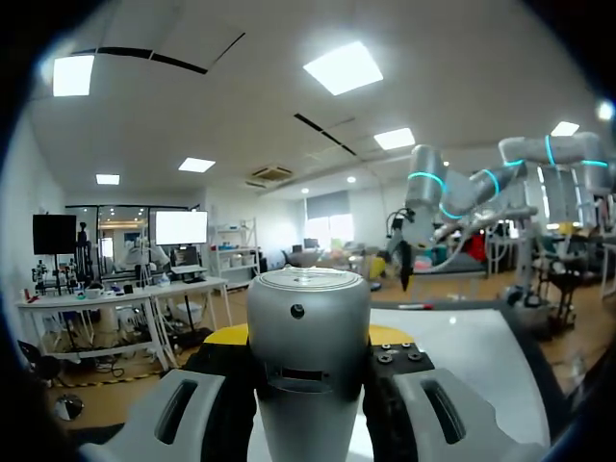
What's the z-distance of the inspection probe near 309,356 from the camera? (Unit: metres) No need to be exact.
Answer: 0.06 metres
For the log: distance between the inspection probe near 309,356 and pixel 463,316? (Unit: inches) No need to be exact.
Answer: 29 inches
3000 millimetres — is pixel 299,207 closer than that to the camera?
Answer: nope
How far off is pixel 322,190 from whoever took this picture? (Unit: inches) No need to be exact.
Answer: 219 inches
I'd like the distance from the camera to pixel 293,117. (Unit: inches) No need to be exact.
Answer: 90 inches
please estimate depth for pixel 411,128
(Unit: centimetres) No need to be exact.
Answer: 255 centimetres
